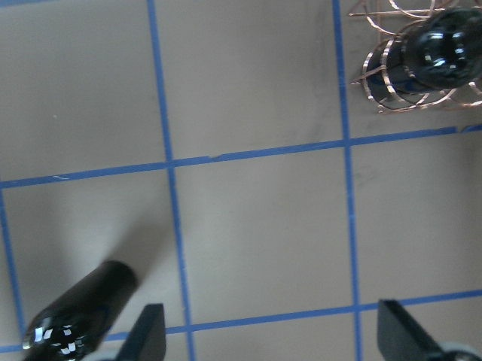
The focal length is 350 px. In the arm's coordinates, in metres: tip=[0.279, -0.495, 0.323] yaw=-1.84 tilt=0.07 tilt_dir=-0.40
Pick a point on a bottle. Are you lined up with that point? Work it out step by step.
Bottle: pixel (72, 325)
Going straight down, the gripper lands at: (249, 211)
Offset right in the picture ≈ -0.176 m
Offset up in the picture ≈ -0.086 m
Picture right, in the arm's axes = (cos(yaw), sin(yaw)) = (cos(-1.84), sin(-1.84)) = (-0.266, -0.964)
Picture up, in the arm's axes = (-sin(yaw), cos(yaw)) = (0.964, -0.266)
Move = offset right × picture right + offset up × picture up = -0.176 × (-0.266, -0.964) + (-0.086) × (0.964, -0.266) = (-0.036, 0.193) m
Goal = tip + move = (0.279, -0.495) + (-0.036, 0.193) = (0.243, -0.302) m
Distance to move = √((-0.036)² + 0.193²) = 0.196 m
Lined up (within 0.02 m)? 0.196 ≥ 0.02, so no
